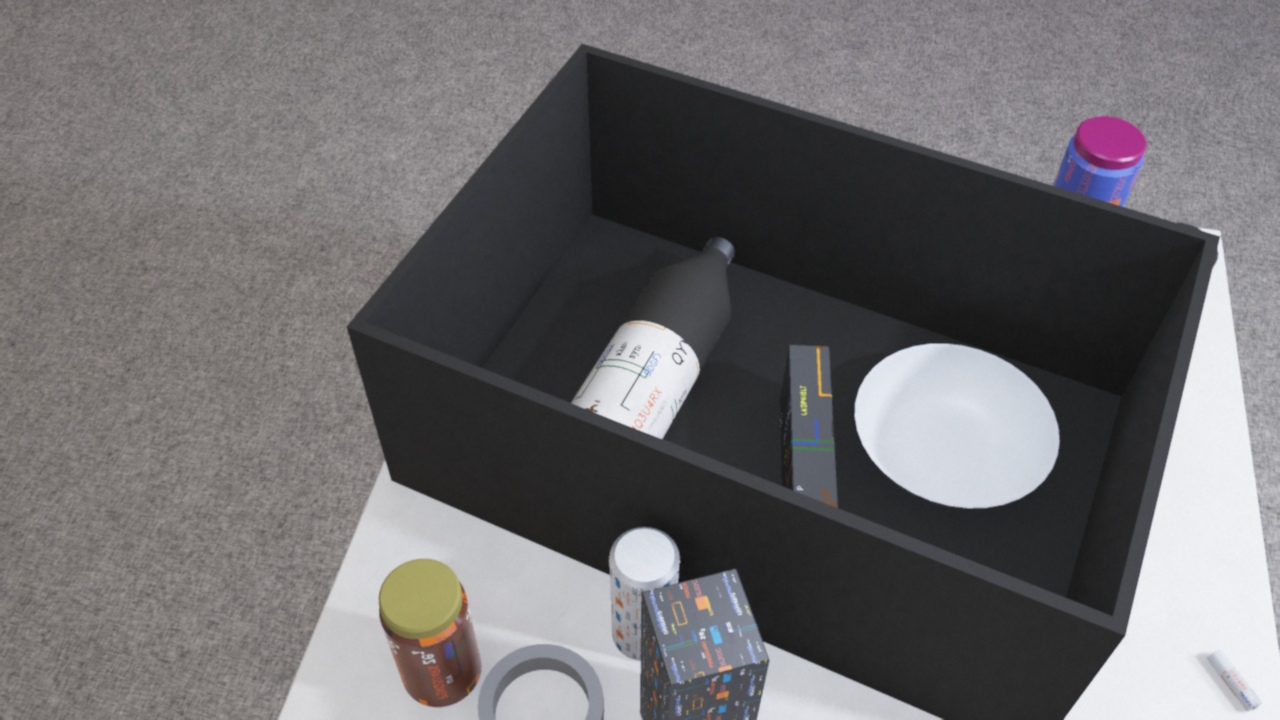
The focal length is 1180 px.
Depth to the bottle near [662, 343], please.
About 108.1cm.
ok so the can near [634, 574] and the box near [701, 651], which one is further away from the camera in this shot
The can.
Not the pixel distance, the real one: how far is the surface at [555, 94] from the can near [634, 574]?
About 47.1cm.
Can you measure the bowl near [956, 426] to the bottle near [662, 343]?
About 29.5cm.
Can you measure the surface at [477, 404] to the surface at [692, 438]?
About 27.1cm.
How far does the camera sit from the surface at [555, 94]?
About 110.6cm.
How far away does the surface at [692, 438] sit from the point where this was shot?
About 112.0cm.
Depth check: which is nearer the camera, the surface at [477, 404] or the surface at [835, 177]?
The surface at [477, 404].
